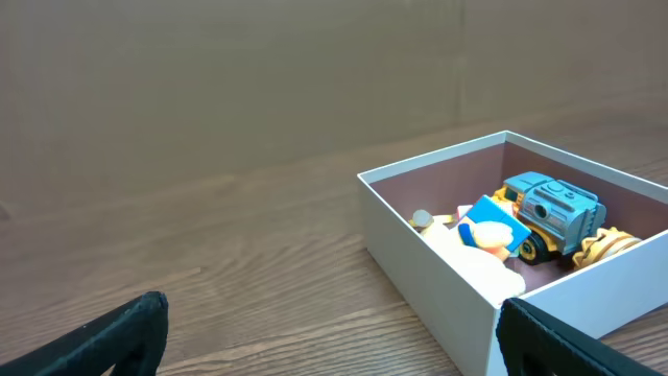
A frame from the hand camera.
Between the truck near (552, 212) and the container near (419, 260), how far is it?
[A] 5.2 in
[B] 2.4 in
[A] 5.2 in
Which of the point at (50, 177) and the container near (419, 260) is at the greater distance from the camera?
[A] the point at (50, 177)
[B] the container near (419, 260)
[A] the point at (50, 177)
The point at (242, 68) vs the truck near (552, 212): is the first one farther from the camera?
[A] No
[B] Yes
[B] Yes
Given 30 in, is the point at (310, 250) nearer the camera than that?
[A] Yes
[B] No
[A] Yes
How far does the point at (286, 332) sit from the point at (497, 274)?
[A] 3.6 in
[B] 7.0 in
[B] 7.0 in
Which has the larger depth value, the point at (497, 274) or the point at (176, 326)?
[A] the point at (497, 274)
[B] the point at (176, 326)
[B] the point at (176, 326)
